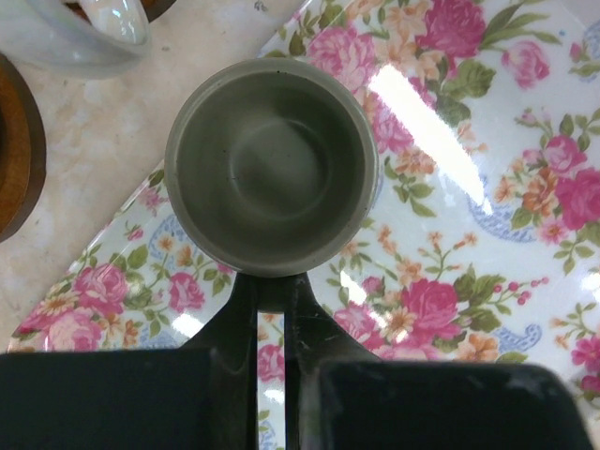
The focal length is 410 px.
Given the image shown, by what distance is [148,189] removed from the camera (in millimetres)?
174

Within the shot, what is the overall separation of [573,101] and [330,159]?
0.363ft

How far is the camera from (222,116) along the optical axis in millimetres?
132

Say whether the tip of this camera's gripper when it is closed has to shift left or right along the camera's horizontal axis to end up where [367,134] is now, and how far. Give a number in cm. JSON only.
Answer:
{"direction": "right", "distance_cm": 3.0}

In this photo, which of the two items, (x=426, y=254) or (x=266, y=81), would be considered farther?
(x=426, y=254)

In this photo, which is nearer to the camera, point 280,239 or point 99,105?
point 280,239

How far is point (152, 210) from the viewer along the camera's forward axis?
0.180m

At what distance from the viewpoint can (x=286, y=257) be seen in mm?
133

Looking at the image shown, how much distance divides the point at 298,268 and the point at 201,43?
0.358ft

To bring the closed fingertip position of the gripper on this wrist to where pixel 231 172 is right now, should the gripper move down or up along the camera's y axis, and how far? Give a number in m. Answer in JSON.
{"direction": "up", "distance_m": 0.038}

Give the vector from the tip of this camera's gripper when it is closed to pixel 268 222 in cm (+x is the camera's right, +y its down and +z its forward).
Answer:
(-0.3, -2.0, 0.3)

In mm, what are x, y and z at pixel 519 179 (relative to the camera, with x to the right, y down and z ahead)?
(94, -20, 179)

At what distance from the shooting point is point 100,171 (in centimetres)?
18.1

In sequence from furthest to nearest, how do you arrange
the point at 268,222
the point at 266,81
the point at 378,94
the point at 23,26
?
1. the point at 378,94
2. the point at 268,222
3. the point at 266,81
4. the point at 23,26

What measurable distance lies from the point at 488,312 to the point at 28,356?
0.636 feet

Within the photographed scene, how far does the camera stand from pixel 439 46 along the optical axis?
170mm

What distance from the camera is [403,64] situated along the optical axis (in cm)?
17.1

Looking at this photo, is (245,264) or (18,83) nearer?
(245,264)

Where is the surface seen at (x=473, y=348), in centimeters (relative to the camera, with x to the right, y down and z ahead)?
(8.1, 5.7, 19.3)

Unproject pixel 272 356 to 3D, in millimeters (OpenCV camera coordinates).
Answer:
(-13, 63, 192)

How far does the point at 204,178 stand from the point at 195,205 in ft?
0.037

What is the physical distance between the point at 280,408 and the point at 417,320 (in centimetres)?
7.9

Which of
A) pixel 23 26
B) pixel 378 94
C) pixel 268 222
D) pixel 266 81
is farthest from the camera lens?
pixel 378 94

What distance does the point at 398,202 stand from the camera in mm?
180

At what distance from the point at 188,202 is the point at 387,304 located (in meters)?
0.106

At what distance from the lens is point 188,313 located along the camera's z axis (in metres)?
0.189

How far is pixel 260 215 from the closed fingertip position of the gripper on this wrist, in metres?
0.024
